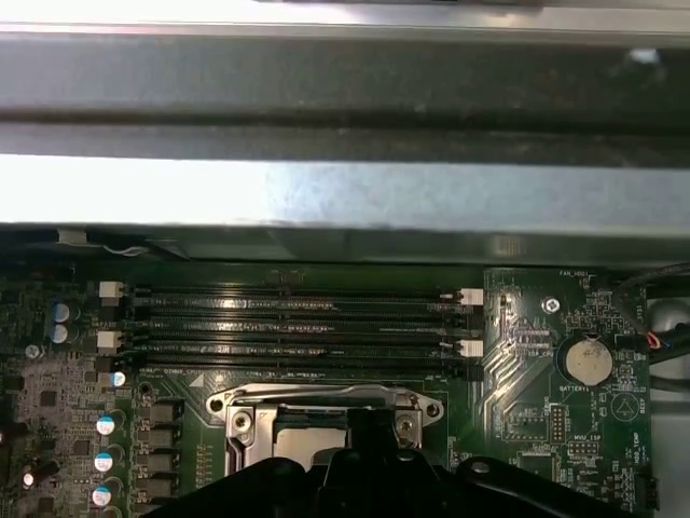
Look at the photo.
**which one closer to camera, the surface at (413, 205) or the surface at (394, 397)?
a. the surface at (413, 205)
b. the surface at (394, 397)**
a

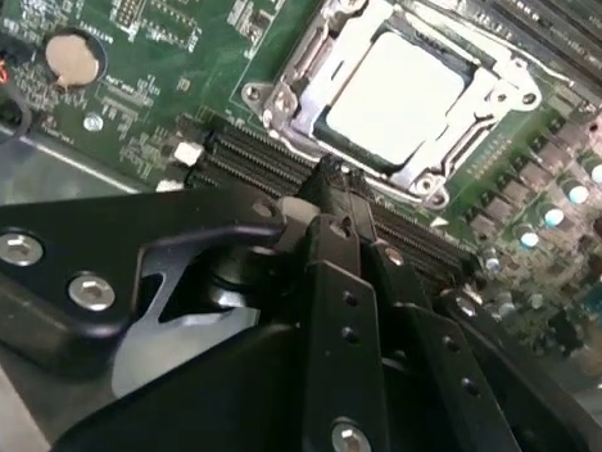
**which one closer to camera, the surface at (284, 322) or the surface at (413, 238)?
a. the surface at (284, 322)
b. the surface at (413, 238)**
a

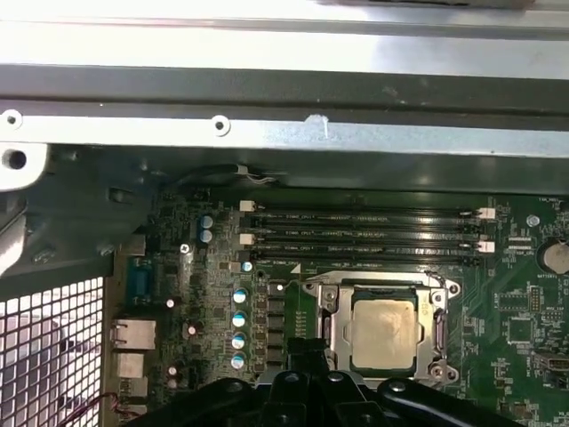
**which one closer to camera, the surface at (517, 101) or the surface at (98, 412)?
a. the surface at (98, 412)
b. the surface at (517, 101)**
b

